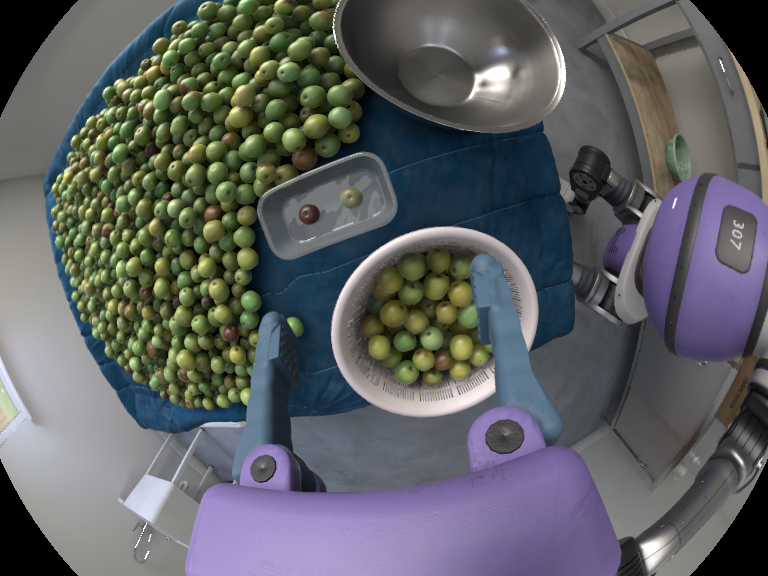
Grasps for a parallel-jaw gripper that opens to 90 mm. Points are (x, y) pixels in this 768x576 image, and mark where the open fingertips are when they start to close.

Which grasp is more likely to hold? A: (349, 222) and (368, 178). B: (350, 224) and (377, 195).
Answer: A

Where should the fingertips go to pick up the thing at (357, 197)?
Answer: [[348, 215], [357, 180]]

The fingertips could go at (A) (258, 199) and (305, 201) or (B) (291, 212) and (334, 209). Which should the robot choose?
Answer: B

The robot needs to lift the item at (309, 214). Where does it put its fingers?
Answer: [[310, 197], [315, 231]]

